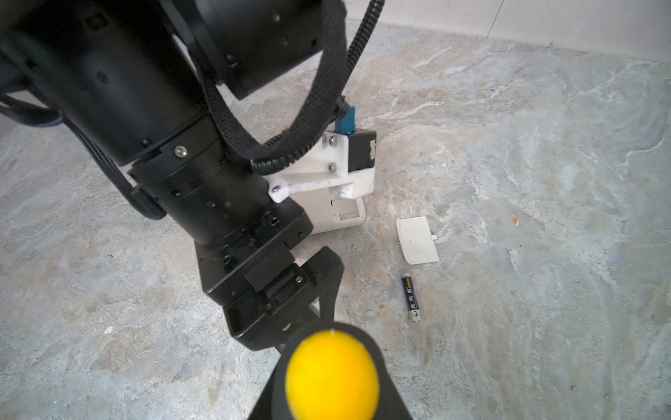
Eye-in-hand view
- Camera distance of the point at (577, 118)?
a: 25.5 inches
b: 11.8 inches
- b
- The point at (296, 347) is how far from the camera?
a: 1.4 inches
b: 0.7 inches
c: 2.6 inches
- c
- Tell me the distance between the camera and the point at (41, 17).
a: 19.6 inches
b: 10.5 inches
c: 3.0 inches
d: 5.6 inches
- c
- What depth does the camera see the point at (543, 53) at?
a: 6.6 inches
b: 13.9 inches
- b
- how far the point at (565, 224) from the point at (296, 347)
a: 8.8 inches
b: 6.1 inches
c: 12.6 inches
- c
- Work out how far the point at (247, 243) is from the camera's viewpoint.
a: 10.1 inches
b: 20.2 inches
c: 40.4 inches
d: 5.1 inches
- d
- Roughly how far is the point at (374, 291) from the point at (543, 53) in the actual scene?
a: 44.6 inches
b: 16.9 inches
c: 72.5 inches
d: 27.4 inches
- b
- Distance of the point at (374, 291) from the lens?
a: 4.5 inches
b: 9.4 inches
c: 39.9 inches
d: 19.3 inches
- b
